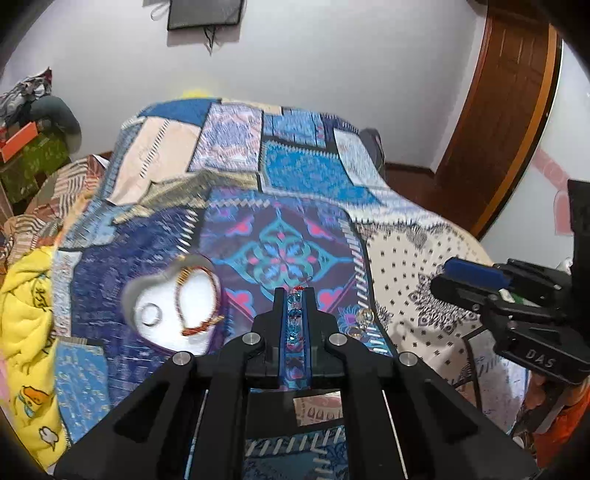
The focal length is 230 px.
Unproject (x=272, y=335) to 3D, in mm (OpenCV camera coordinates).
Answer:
(-9, 39, 84)

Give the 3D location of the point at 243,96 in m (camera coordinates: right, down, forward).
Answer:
(-0.316, -0.842, 1.144)

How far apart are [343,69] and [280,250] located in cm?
142.7

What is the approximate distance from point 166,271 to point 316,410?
184 millimetres

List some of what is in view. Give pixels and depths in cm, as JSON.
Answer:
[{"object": "heart-shaped dish", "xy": [173, 314], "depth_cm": 16.6}]

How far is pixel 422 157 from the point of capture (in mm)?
1820

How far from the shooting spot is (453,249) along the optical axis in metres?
0.28

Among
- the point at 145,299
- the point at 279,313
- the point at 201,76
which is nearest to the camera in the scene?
the point at 279,313

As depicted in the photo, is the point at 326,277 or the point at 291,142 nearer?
the point at 326,277

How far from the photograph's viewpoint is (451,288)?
11.6 centimetres

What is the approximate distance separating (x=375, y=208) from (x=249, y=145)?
0.35 metres

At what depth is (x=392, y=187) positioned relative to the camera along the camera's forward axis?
5.381 ft

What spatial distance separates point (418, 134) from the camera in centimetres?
161.7

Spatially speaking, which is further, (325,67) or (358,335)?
(325,67)

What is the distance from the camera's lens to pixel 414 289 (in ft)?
0.88

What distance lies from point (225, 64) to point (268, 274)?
4.280 feet

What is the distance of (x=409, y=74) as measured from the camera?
3.901 ft

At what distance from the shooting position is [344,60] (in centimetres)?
107.7
